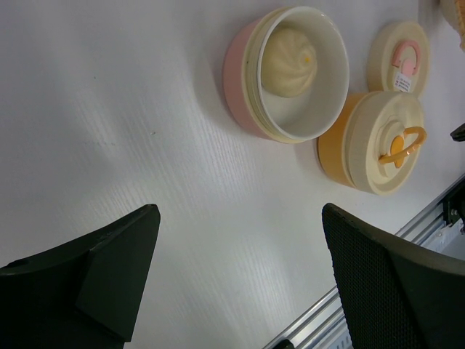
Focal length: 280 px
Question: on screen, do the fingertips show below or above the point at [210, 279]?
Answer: Above

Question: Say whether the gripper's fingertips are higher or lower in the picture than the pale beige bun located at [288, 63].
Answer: Lower

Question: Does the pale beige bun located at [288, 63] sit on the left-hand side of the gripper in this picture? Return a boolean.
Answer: False

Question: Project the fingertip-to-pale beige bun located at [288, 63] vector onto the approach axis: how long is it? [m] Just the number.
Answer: 0.144

